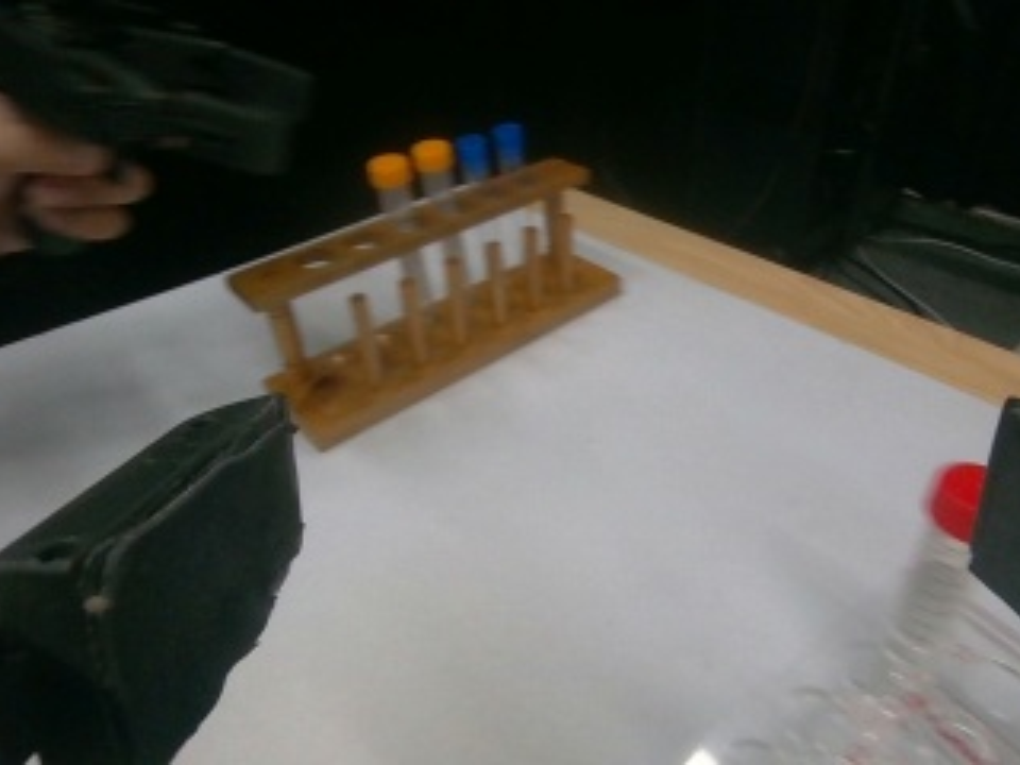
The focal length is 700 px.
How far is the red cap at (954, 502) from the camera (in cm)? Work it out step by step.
True span ≈ 1.9 cm
Edge pixels: (950, 532), (961, 463)
Span in the image = √((961 − 950)² + (532 − 463)²) = 70 px
Depth = focal length × true span ÷ span in the image = 700 × 1.9 ÷ 70 = 19.0 cm
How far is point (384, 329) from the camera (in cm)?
44.0
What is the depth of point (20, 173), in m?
0.297
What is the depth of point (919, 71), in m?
1.529
